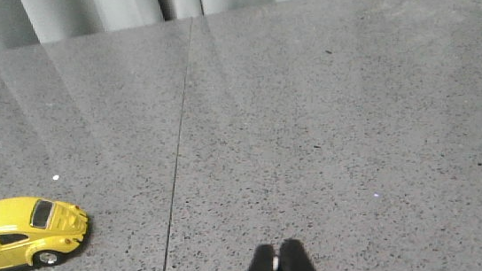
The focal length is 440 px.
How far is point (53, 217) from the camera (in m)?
0.311
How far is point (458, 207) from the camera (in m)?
0.299
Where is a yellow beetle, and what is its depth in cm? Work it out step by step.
Pixel: (36, 230)
Edge pixels: (41, 198), (41, 265)
Size in the image = 265 - 198 = 67 px
True size ≈ 4.6 cm
Depth = focal length * true size / size in the image = 440 * 4.6 / 67 = 30.2 cm
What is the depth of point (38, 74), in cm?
56.4
